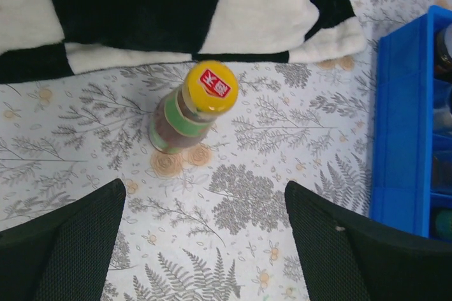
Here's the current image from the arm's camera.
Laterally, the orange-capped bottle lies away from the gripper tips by 0.1 inches to the left.
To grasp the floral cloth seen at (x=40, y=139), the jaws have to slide left.
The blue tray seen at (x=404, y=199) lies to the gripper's right.
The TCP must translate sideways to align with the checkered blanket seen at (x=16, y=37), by 6.4 inches to the left.
